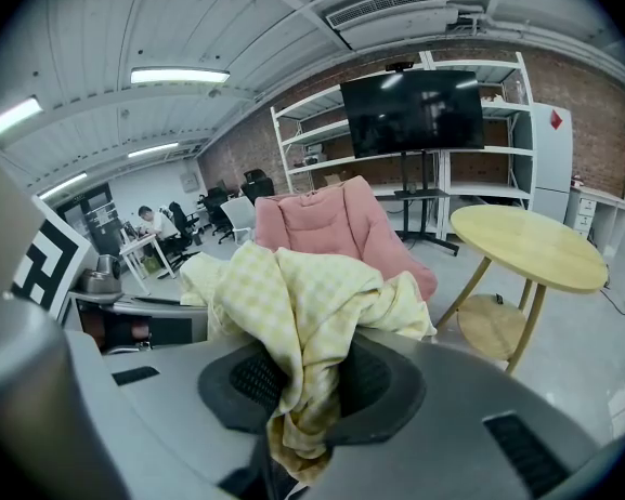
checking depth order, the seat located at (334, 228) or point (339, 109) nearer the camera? the seat located at (334, 228)
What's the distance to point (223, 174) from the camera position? 4.16 m
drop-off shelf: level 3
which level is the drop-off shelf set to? the drop-off shelf is level 3.
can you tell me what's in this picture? a robot's gripper is holding a yellow cloth in a big workspace, with a pink armchair, a round table, a large screen, some shelves and a person at a desk behind it.
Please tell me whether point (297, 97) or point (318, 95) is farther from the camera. point (297, 97)
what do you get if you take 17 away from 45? it's 28
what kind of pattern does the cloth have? it has a checked pattern in pale yellow and white.
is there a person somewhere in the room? yes, someone is at a desk in the background on the left.
